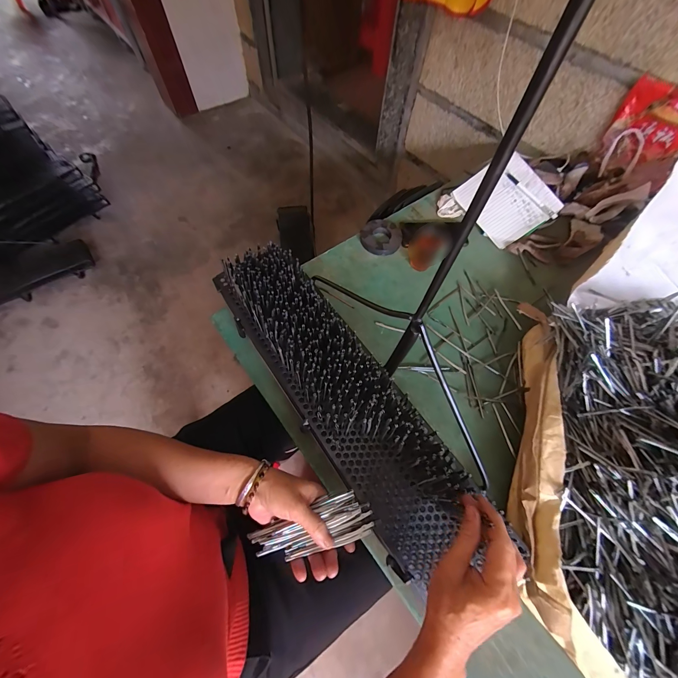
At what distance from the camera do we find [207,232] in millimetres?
1523

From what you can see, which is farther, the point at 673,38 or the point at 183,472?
the point at 673,38

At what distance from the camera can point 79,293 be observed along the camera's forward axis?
1.33m

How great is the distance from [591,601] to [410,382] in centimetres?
36.0

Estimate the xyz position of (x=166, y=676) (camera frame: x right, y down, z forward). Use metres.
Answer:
(-0.125, 0.245, 0.208)

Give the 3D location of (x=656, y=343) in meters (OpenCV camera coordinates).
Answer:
(0.513, 0.007, 0.464)

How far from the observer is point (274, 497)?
334 millimetres

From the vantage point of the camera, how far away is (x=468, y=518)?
0.29 meters

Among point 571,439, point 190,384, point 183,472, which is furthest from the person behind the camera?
point 190,384

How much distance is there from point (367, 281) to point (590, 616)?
613mm

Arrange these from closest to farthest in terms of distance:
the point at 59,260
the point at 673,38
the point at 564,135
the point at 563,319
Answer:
1. the point at 563,319
2. the point at 673,38
3. the point at 564,135
4. the point at 59,260

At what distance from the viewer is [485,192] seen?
7.55 inches

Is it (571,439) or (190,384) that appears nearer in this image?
(571,439)

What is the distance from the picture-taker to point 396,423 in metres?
0.38

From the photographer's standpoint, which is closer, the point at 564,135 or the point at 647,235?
the point at 647,235

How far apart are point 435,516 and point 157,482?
0.34 metres

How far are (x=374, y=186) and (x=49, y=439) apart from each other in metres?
1.70

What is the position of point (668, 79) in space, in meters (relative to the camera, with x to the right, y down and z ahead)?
(0.742, -0.586, 0.646)

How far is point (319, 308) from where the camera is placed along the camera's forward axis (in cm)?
45.5

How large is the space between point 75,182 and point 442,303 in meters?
1.88

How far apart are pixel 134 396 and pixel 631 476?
134.5 centimetres

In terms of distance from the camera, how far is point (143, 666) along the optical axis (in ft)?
0.66

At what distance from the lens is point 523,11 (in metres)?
0.74
